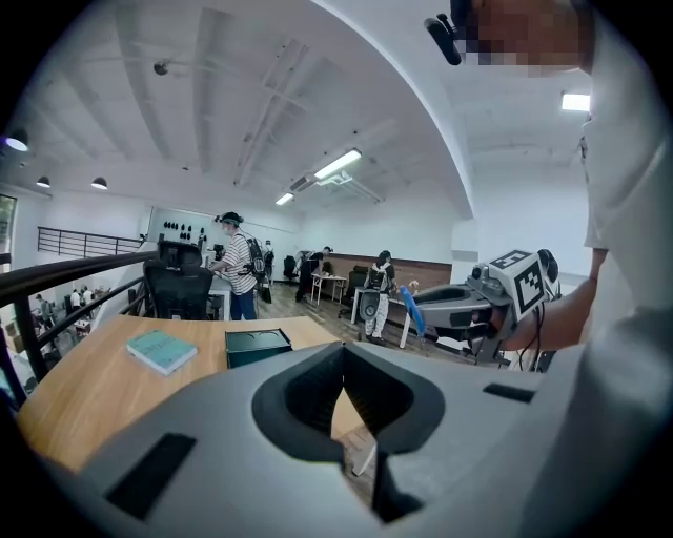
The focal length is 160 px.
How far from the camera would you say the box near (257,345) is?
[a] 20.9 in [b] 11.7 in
[a] 20.9 in
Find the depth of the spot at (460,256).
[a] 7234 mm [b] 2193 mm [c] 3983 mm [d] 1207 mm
[b] 2193 mm
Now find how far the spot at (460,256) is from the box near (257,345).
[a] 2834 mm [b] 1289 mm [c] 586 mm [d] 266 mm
[a] 2834 mm
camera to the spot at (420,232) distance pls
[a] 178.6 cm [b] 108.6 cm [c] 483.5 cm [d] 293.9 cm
[d] 293.9 cm
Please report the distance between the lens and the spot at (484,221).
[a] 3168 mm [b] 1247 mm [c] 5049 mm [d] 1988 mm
[d] 1988 mm
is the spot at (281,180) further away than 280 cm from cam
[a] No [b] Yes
[b] Yes
